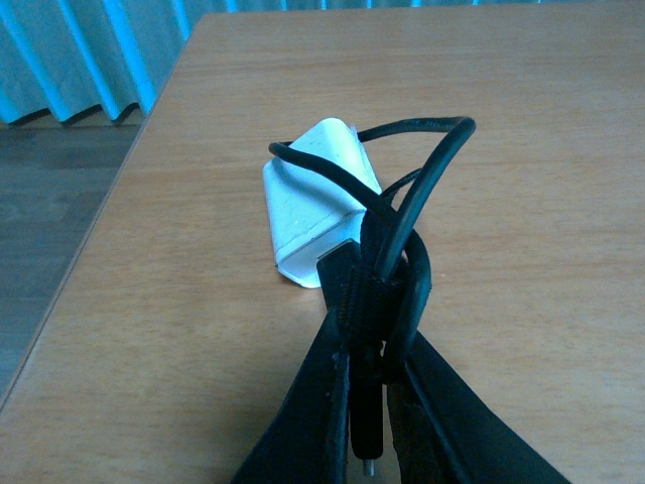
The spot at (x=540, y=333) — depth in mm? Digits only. 129
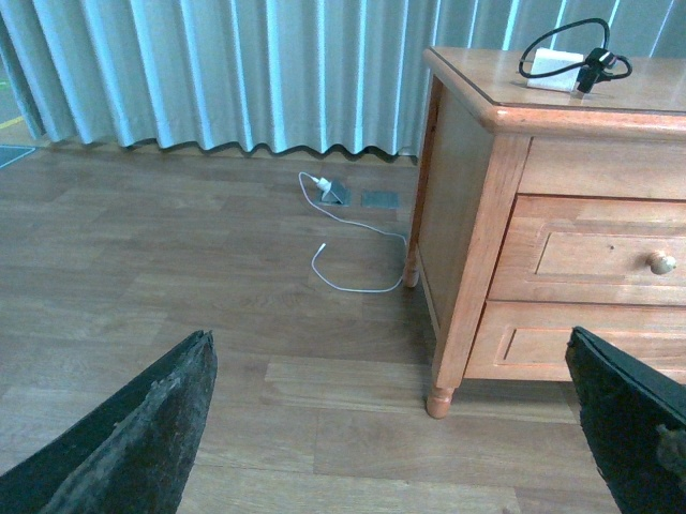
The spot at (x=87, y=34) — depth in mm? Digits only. 1449
